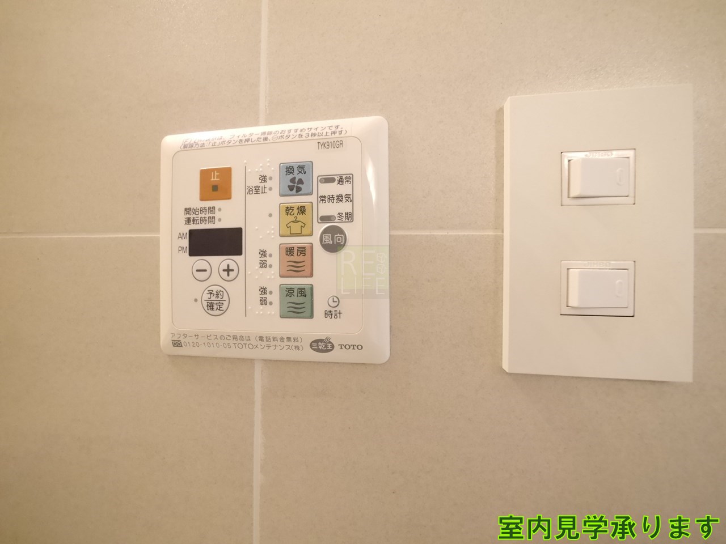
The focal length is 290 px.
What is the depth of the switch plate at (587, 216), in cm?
12.5
